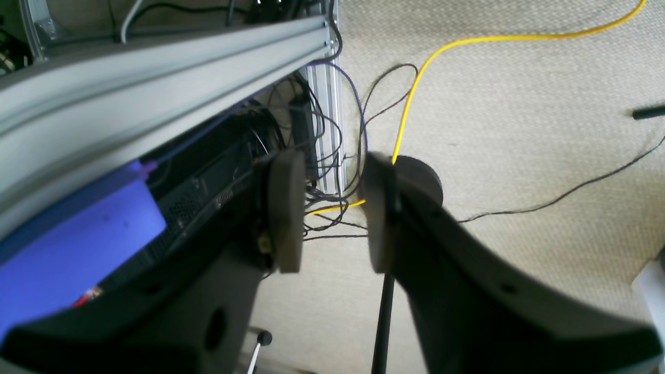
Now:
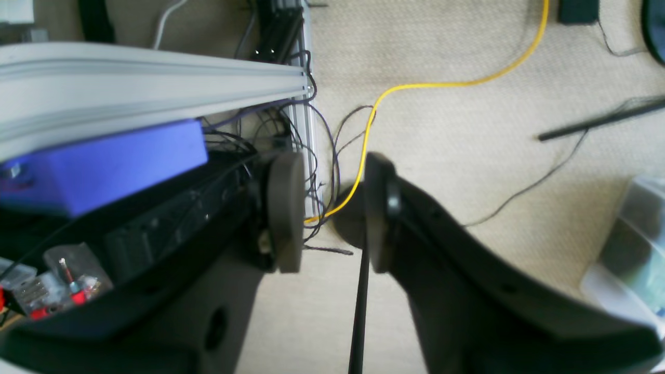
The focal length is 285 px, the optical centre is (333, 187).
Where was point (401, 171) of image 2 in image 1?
[442, 148]
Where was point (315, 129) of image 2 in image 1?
[339, 94]
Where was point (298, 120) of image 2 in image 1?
[318, 84]
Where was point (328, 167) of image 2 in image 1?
[354, 137]
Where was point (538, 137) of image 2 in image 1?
[632, 113]
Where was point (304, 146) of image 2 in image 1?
[325, 117]
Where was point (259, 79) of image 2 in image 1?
[256, 53]
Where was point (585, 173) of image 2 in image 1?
out of view
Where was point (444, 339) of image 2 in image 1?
on the gripper
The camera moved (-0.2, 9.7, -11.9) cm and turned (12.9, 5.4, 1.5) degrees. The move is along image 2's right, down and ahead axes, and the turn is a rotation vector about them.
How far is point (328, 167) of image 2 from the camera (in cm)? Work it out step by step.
Same point in image 1: (354, 137)
Lens distortion: small
With the camera's turn undone = (354, 137) rotated by (-12.9, -5.4, -1.5) degrees = (326, 202)
Disparity in y = 202 - 167 = 35 px
Pixels from centre = 202 - 187 = 15 px
Depth = (focal length · move down - pixels from centre · move ahead) / disparity = (285 · 9.7 - 15 · (-11.9)) / 35 = (2764.5 - (-178.5)) / 35 = 2943 / 35 = 84.1 cm
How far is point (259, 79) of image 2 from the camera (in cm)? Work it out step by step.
Same point in image 1: (256, 53)
Lens distortion: small
With the camera's turn undone = (256, 53) rotated by (-12.9, -5.4, -1.5) degrees = (231, 125)
Disparity in y = 125 - 79 = 46 px
Pixels from centre = 125 - 187 = -62 px
Depth = (focal length · move down - pixels from centre · move ahead) / disparity = (285 · 9.7 - (-62) · (-11.9)) / 46 = (2764.5 - 737.8) / 46 = 2026.7 / 46 = 44.1 cm
